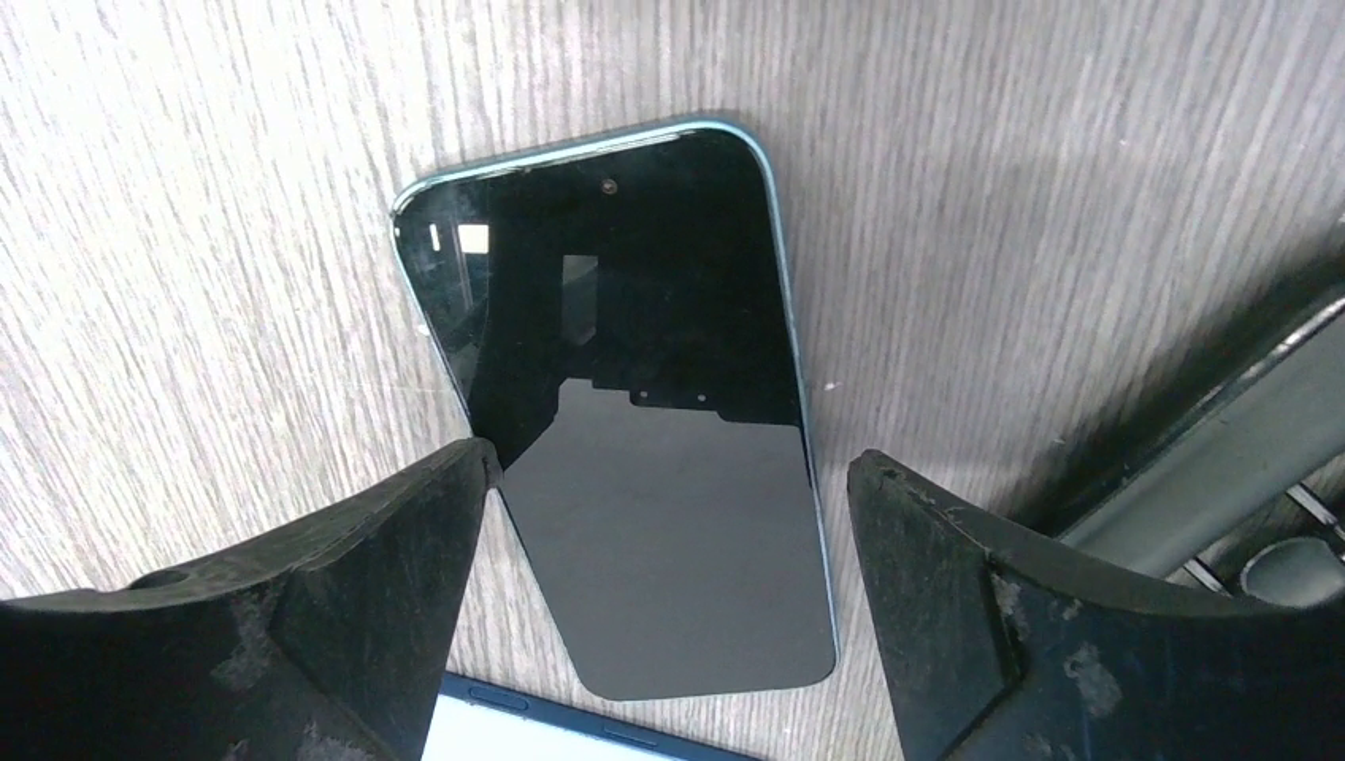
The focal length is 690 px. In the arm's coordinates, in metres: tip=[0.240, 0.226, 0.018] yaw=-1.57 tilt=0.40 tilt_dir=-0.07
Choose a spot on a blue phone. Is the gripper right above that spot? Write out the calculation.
Blue phone: pixel (492, 722)
Where the gripper would land: (661, 457)
Error right in the image ~ -0.049 m
Error up in the image ~ -0.094 m
Image right, in the arm's axes = (cos(yaw), sin(yaw)) = (cos(-1.57), sin(-1.57)) = (0.001, -1.000)
Image up, in the arm's axes = (-sin(yaw), cos(yaw)) = (1.000, 0.001)
Move = error right * image right + error up * image up = -0.049 * (0.001, -1.000) + (-0.094) * (1.000, 0.001) = (-0.094, 0.049) m
New position = tip + move = (0.240, 0.226) + (-0.094, 0.049) = (0.146, 0.275) m
Distance to move = sqrt((-0.094)**2 + 0.049**2) = 0.106 m
Lined up (within 0.02 m)? 0.106 >= 0.02, so no
